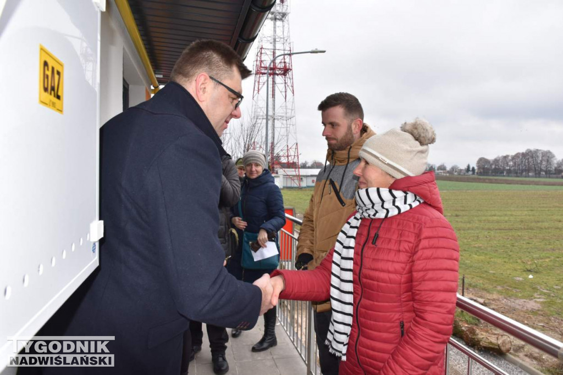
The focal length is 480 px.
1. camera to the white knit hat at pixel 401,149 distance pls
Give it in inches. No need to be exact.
The depth is 74in.
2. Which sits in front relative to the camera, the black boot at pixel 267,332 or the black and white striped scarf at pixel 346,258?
Closer: the black and white striped scarf
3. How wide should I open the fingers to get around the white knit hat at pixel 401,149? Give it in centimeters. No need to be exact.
My estimate is 19cm.
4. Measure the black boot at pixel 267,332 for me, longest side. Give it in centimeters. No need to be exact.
Roughly 31cm.
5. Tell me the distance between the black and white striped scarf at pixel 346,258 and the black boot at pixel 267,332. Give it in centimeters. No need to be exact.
approx 154cm
